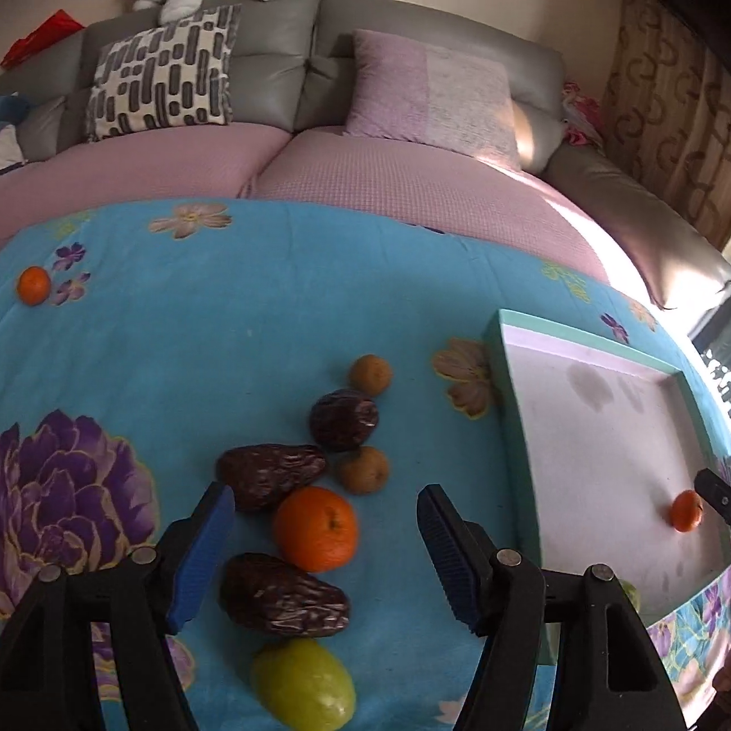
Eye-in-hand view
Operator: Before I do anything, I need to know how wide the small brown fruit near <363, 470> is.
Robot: 2.6 cm
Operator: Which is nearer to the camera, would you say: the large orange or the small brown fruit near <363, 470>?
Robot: The large orange
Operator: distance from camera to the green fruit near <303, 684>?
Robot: 9.7 cm
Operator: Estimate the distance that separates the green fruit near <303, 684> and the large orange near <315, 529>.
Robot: 6.6 cm
